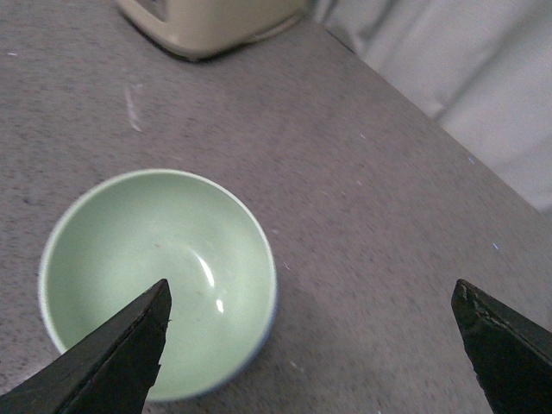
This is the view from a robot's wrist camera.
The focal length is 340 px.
Query: Seen from the wrist camera, if the arm fetches the cream two-slot toaster and brings it back to the gripper's starting point, is the trip back a move to the left?
Result: no
Query: If a printed copy of the photo were rotated by 180 degrees once, where would the pale mint-green round plastic bowl at <148, 226> be, right or left?
Result: right
